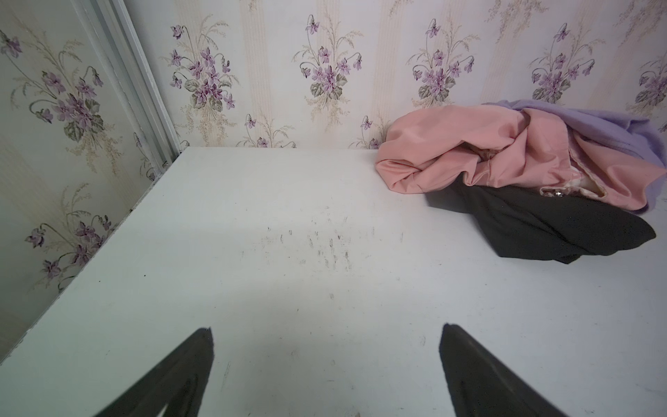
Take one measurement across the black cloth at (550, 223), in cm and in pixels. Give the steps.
True size ~ 7.5 cm
Edge pixels: (546, 260), (554, 196)
Size in pixels = sqrt((554 - 546)**2 + (260 - 196)**2) = 64 px
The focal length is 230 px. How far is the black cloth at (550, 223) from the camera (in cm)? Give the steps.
Distance from the camera = focal length * true size / size in pixels = 230 * 7.5 / 64 = 27.0 cm
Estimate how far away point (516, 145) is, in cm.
30.8
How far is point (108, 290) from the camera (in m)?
0.24
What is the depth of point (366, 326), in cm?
22.3
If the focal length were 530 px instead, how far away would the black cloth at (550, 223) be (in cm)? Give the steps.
Distance from the camera = focal length * true size / size in pixels = 530 * 7.5 / 64 = 62.1 cm
